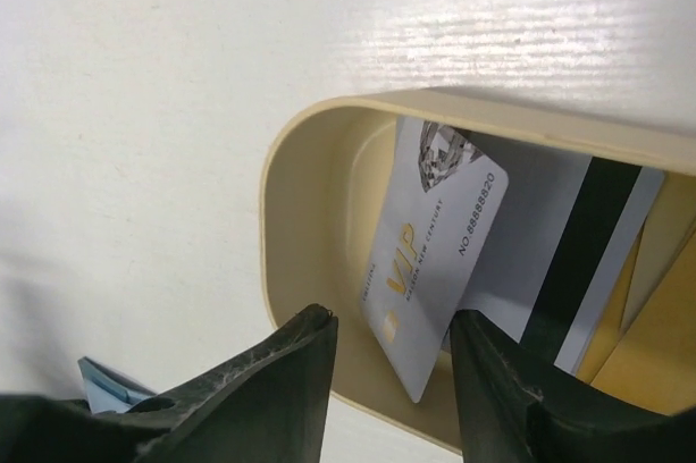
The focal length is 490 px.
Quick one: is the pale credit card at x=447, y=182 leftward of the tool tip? nope
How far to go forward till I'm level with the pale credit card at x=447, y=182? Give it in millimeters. about 19 mm
